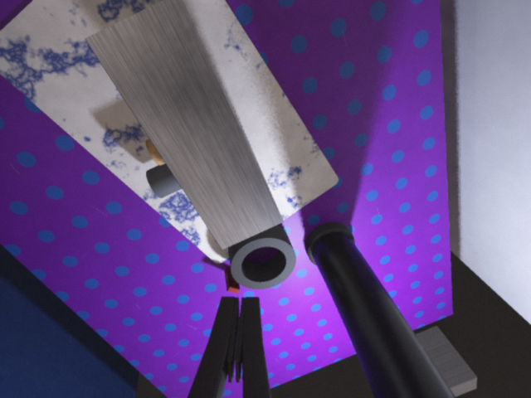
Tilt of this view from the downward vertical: 32°
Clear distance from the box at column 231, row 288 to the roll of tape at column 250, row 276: 0.8cm
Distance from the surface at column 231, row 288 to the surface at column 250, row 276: 3.8cm
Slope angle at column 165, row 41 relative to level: 0°
